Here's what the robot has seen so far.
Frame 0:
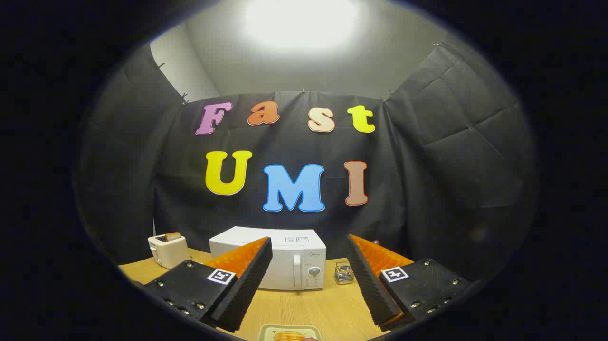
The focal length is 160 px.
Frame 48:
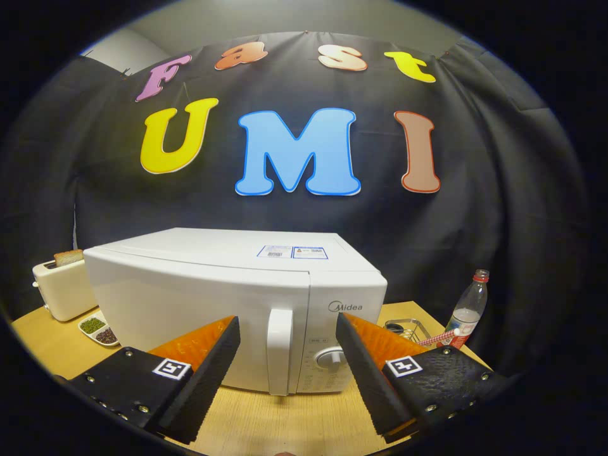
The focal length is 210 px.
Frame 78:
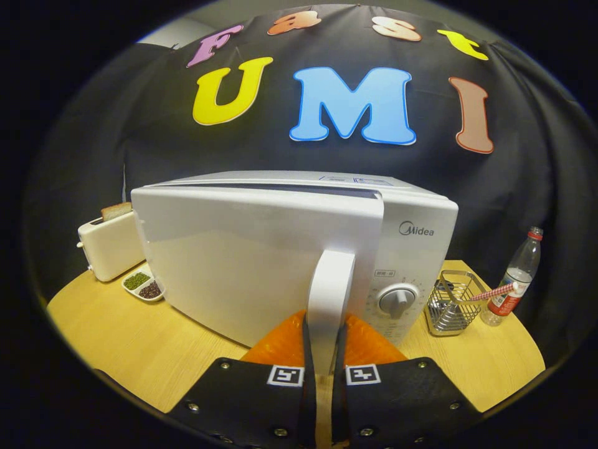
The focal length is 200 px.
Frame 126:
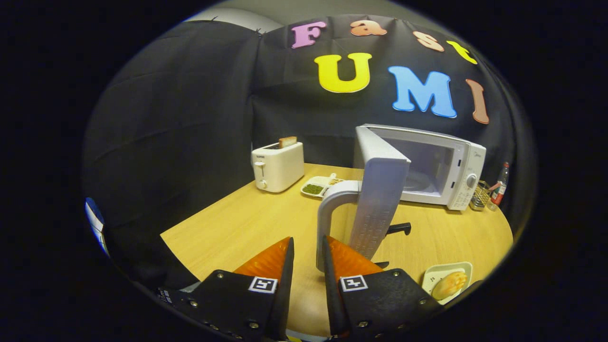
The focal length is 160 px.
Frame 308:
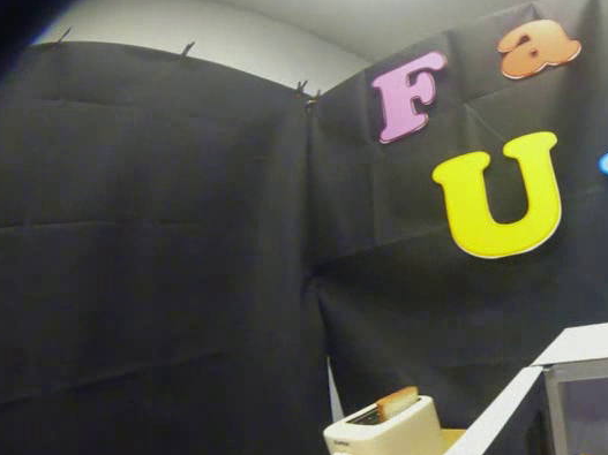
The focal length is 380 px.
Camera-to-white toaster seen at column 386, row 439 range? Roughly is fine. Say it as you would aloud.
Forty-six centimetres
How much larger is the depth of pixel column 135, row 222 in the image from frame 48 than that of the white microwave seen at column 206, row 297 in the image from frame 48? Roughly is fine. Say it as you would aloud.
Thirty-eight centimetres
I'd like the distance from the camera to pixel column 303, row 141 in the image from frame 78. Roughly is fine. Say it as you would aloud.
Fifty-one centimetres
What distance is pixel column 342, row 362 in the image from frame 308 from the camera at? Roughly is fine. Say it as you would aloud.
Ninety-eight centimetres
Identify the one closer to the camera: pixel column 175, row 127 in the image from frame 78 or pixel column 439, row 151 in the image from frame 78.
Pixel column 439, row 151 in the image from frame 78
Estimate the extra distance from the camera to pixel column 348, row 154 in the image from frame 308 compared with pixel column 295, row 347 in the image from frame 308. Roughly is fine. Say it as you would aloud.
Seventeen centimetres
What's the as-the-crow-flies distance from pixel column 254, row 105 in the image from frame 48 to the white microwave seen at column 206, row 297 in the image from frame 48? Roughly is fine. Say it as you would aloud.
Sixty-two centimetres
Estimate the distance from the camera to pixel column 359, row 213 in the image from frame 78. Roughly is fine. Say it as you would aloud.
Eleven centimetres
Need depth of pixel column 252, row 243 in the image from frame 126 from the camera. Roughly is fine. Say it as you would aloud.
Thirty-one centimetres
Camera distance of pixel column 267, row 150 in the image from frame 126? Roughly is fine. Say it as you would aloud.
Forty-nine centimetres
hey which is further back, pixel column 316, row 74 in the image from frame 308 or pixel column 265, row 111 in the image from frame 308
Pixel column 316, row 74 in the image from frame 308
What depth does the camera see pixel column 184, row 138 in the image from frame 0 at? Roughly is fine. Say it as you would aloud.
Eighty-two centimetres
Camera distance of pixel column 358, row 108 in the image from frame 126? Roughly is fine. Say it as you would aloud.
Sixty-six centimetres
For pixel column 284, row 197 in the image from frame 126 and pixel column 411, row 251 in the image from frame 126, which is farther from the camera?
Pixel column 284, row 197 in the image from frame 126
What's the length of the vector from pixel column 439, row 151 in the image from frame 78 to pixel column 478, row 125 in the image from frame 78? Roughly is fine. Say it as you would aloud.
Eighteen centimetres
